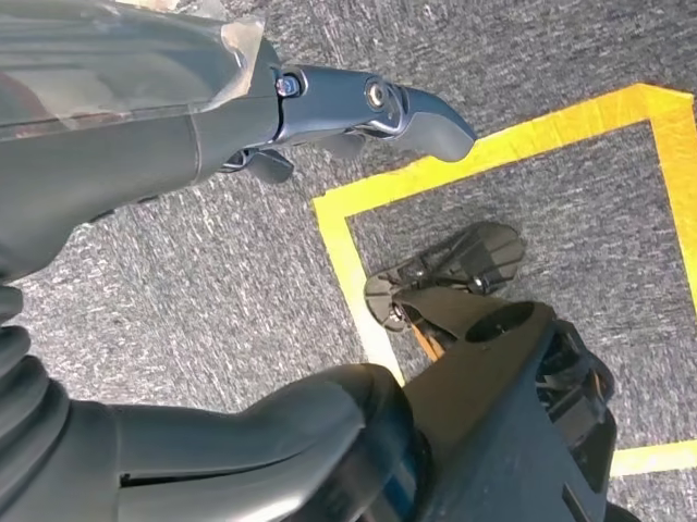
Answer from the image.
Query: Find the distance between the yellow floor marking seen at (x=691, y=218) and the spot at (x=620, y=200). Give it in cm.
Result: about 6.1 cm
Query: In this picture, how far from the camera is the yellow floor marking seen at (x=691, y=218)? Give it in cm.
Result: about 40.4 cm
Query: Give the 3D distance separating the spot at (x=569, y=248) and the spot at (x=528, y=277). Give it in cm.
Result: about 4.5 cm
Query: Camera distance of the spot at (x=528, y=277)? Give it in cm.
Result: about 44.7 cm
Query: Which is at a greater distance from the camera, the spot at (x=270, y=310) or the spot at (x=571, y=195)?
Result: the spot at (x=270, y=310)
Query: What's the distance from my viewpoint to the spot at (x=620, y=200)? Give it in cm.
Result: about 41.2 cm
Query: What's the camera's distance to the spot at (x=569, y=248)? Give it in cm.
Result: about 43.2 cm
